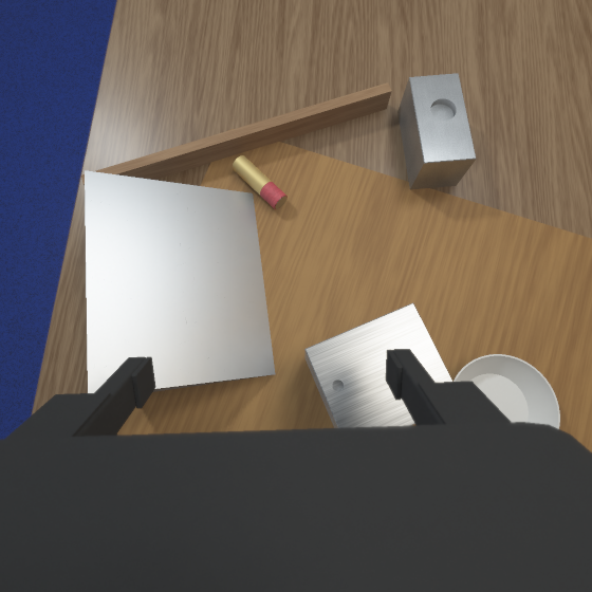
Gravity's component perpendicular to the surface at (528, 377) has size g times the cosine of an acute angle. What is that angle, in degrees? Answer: 51
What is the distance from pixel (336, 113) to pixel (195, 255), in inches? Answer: 6
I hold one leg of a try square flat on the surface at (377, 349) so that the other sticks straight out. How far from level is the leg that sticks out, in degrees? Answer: 90
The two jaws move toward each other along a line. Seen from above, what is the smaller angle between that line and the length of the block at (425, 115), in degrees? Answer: 87
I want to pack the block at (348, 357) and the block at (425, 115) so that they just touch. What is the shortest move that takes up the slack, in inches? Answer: 4
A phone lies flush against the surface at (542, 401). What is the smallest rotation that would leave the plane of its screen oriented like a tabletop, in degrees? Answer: 50
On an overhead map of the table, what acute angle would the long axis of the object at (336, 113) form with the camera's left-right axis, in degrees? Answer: 18
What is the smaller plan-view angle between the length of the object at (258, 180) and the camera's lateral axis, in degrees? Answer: 46
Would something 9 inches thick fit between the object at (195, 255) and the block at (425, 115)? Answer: No.
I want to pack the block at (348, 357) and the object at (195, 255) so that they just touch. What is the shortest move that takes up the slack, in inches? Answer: 1
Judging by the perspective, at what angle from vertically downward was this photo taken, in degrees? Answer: 13
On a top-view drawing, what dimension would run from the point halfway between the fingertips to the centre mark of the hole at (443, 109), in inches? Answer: 9
